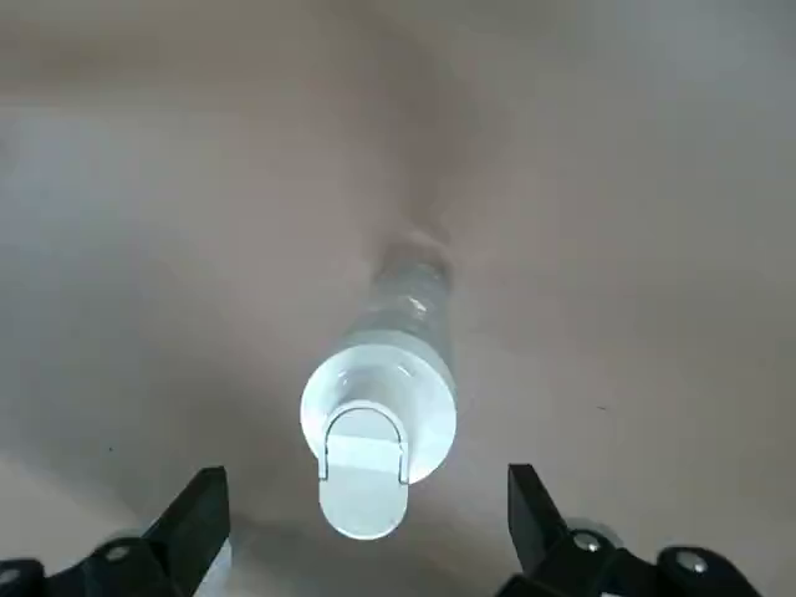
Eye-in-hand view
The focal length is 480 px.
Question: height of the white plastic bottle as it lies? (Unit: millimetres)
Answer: 259 millimeters

